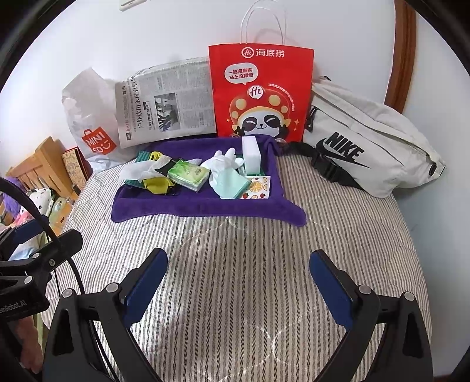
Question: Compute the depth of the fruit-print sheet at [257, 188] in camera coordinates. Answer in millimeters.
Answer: 355 mm

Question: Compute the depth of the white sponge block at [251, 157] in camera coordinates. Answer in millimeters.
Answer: 360 mm

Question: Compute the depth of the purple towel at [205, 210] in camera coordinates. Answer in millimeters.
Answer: 326 mm

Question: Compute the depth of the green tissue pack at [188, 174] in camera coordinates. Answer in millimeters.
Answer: 355 mm

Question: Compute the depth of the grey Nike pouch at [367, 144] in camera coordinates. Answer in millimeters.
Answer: 304 mm

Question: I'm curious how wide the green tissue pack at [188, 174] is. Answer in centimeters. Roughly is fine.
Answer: 5 cm

